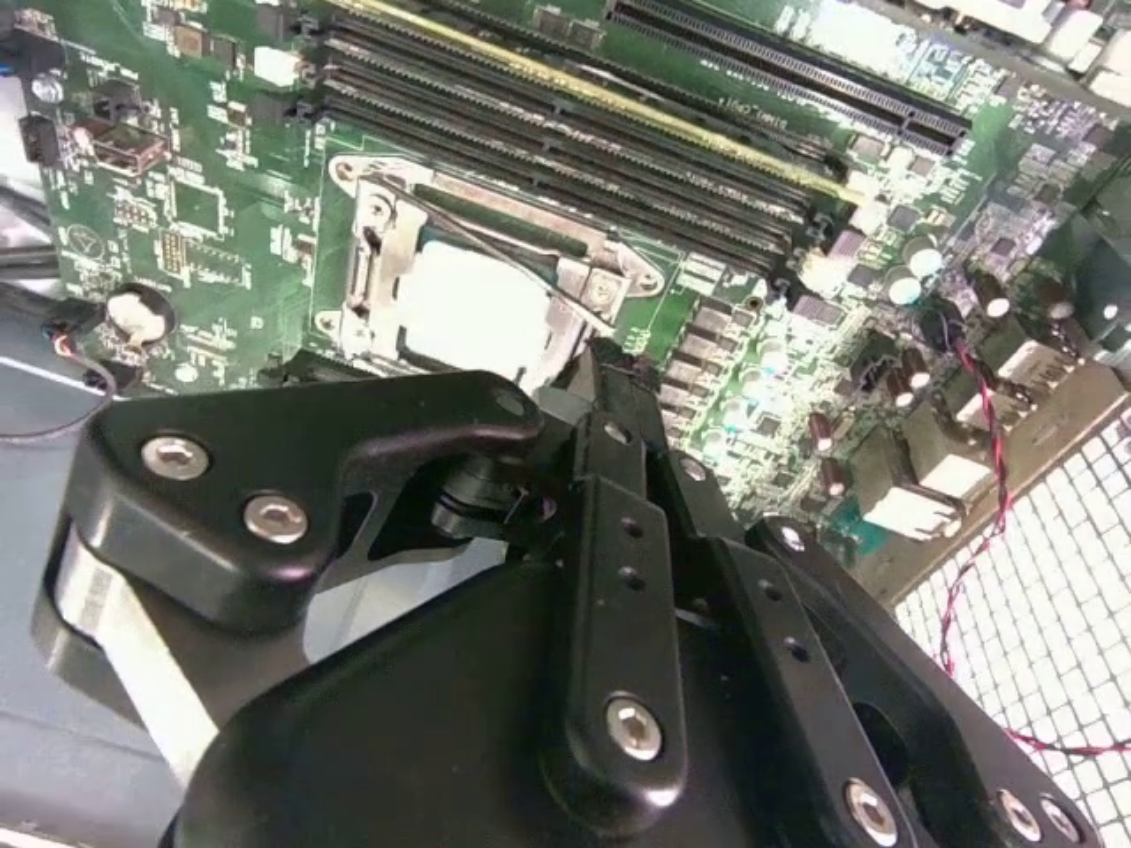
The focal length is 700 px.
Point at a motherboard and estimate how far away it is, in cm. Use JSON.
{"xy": [774, 195], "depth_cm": 18.3}
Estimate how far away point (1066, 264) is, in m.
0.188
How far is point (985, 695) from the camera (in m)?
0.187
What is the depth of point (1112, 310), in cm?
18.2
